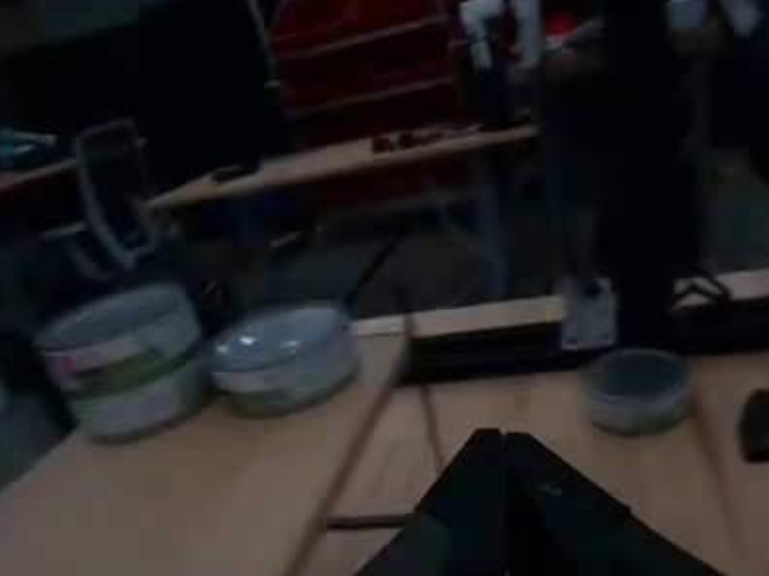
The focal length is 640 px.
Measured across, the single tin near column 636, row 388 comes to 3 inches.
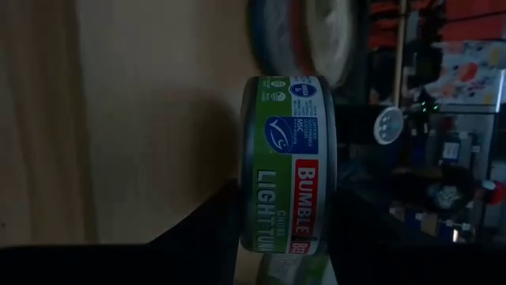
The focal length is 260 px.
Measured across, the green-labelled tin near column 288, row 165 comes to 1 inch.
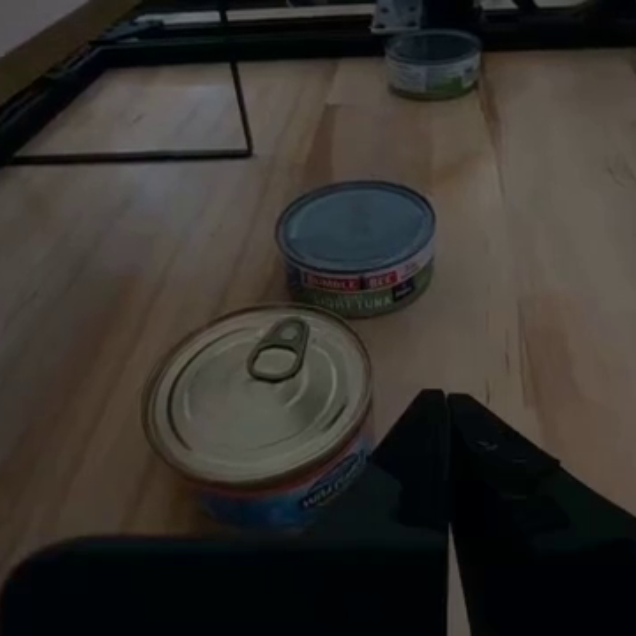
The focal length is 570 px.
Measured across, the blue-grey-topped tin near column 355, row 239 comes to 3 inches.
